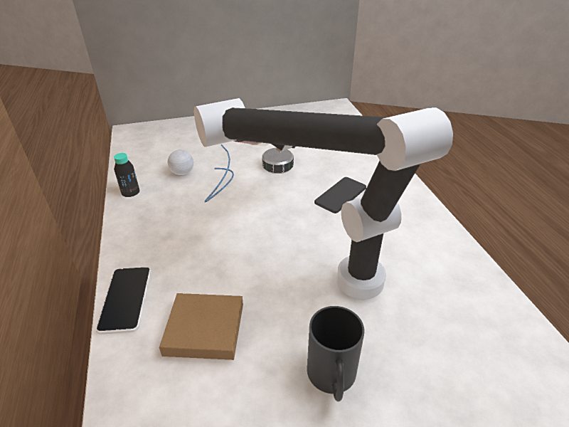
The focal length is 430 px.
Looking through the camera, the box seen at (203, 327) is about 72 cm away.
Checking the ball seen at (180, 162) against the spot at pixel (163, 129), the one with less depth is the ball seen at (180, 162).
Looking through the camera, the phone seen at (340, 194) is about 105 cm away.
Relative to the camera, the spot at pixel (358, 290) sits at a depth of 78 cm.
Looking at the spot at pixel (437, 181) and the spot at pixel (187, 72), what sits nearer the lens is the spot at pixel (187, 72).
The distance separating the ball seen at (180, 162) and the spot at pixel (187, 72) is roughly 38 cm.
